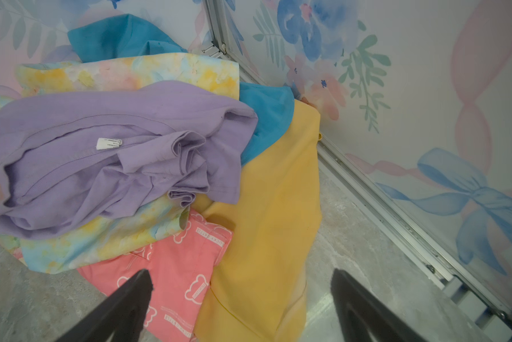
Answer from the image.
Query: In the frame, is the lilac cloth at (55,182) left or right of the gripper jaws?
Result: left
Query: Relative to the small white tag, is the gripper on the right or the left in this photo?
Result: right
